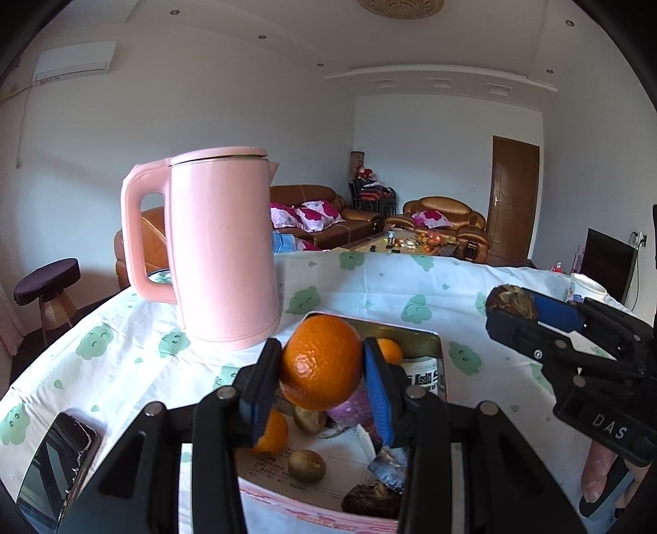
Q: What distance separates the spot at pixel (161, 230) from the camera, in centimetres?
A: 103.3 cm
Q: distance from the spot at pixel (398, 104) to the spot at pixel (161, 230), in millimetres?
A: 4482 mm
